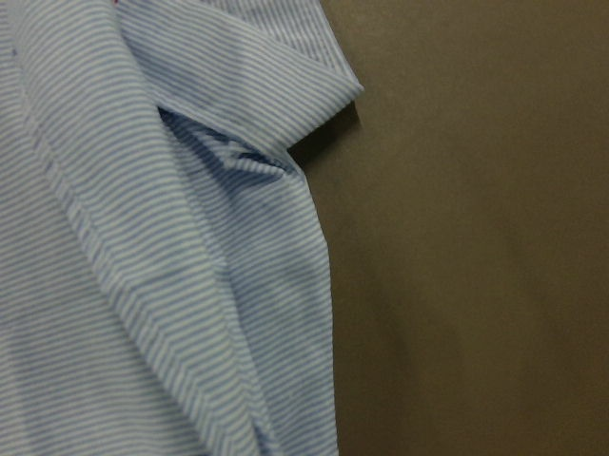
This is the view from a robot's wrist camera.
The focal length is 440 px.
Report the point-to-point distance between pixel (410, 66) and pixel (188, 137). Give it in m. In the real scene, pixel (410, 66) and pixel (188, 137) are separated by 0.097 m, point to point.
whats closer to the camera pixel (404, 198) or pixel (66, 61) Comparing pixel (404, 198) with pixel (66, 61), the nearer to the camera is pixel (66, 61).
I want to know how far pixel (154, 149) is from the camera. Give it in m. Measured from the camera, pixel (154, 149) is 0.142 m away.
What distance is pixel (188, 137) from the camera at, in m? From the lens, pixel (188, 137) is about 0.177 m away.
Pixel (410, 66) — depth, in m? Looking through the camera, pixel (410, 66) is about 0.185 m away.
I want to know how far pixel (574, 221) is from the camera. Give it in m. Relative to the camera, pixel (574, 221) sits at a depth of 0.172 m.
